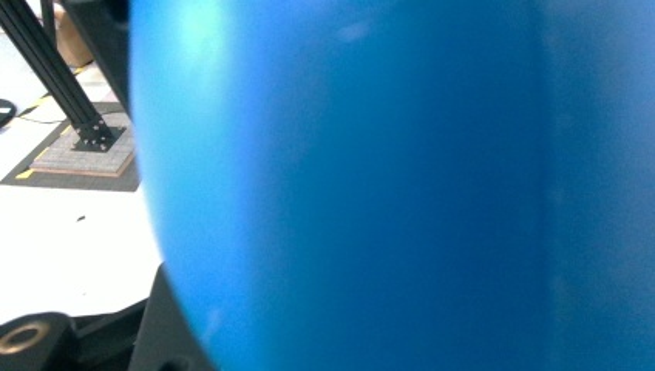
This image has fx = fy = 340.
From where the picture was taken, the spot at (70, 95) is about 1427 mm away.
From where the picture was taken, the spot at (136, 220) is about 1233 mm away.
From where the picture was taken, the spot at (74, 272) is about 1091 mm away.
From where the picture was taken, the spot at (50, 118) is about 1679 mm away.
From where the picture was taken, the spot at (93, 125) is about 1503 mm away.
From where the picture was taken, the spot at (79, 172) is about 1399 mm away.
